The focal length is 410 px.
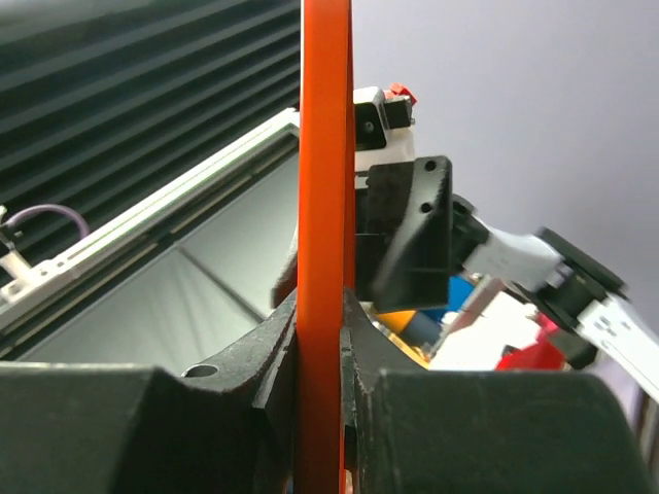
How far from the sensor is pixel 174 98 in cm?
319.5

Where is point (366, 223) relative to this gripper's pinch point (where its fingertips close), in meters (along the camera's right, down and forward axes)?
(0.027, -0.034, 0.153)

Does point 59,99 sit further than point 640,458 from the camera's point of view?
Yes

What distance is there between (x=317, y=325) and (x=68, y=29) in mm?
3021

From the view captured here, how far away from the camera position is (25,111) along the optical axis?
7.777ft

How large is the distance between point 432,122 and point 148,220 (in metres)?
0.58

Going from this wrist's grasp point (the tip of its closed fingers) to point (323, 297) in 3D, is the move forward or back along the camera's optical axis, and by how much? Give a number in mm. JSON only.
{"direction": "back", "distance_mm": 49}

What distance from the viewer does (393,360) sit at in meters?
0.08

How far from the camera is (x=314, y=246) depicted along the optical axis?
0.328 ft

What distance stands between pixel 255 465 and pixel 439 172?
0.23 meters

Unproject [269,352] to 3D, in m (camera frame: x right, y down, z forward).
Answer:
(-0.014, 0.023, 0.086)

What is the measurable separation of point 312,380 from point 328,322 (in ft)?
0.05

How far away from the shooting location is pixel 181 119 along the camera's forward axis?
3.38 meters

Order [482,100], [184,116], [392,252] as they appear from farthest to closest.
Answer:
[184,116], [482,100], [392,252]

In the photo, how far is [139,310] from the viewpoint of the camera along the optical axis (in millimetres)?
4369

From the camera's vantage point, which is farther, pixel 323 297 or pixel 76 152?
pixel 76 152

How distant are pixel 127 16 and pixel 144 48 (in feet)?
0.76

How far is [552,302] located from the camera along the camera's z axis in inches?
21.55

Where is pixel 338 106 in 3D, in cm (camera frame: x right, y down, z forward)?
(0.0, -3.4, 10.0)

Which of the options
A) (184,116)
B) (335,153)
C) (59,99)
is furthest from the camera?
(184,116)

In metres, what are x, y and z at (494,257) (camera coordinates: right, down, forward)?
(0.190, 0.015, 0.488)

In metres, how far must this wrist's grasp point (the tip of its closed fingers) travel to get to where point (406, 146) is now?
0.20

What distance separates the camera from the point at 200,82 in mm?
3326

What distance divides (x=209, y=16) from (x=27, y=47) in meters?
1.30

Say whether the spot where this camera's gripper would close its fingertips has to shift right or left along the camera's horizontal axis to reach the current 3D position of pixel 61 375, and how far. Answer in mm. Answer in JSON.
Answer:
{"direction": "left", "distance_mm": 18}

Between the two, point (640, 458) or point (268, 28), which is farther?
point (268, 28)

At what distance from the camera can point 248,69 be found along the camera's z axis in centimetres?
352.0
